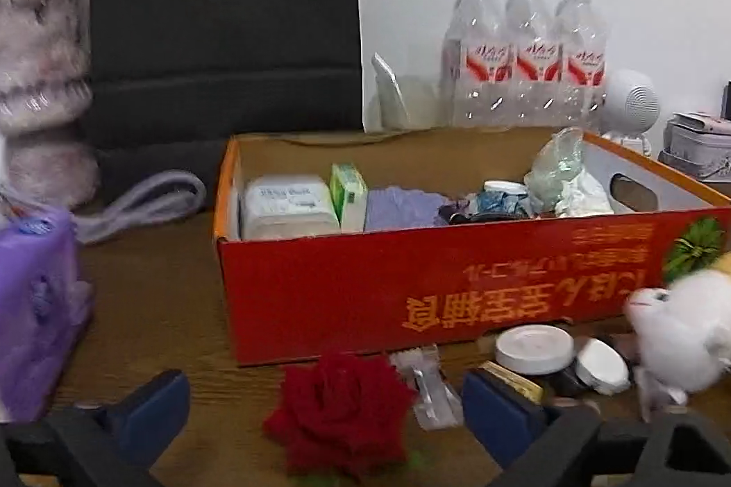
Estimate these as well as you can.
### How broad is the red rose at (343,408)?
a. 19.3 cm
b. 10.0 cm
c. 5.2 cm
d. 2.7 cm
c

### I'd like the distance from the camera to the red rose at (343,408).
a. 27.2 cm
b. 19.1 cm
b

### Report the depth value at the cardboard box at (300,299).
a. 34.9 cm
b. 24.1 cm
b

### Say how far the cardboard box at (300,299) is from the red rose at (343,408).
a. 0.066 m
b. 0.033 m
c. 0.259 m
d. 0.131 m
a

